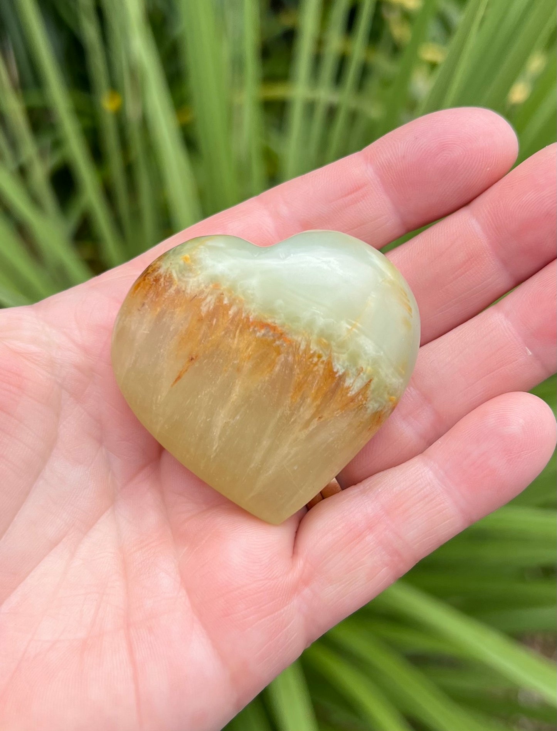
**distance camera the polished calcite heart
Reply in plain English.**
From the lens, the polished calcite heart is about 0.193 metres away.

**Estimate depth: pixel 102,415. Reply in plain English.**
In this image, the depth of pixel 102,415 is roughly 0.211 metres.

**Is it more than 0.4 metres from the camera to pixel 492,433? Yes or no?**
no

